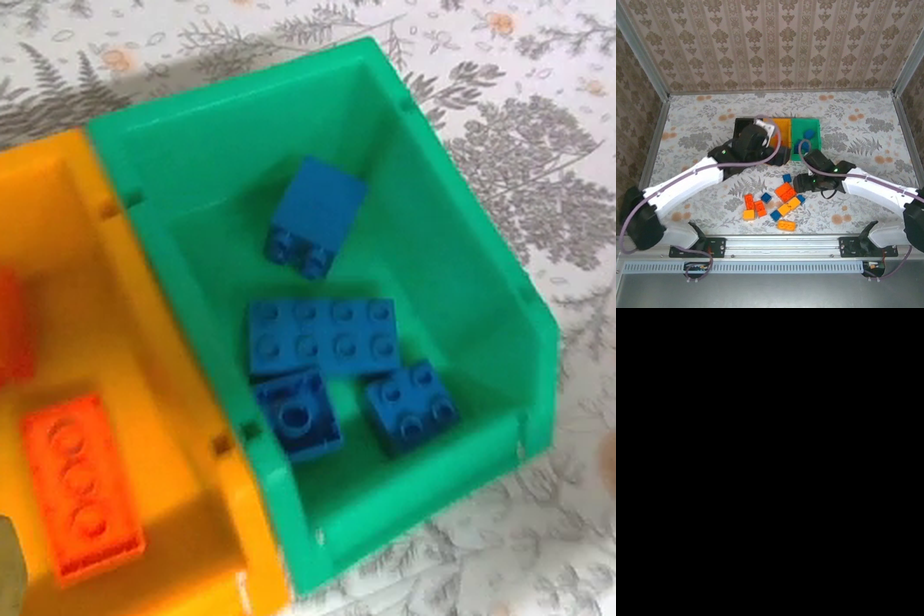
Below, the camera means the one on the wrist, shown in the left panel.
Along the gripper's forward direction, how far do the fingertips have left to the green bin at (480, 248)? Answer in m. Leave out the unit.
0.167
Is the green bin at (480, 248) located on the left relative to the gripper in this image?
no
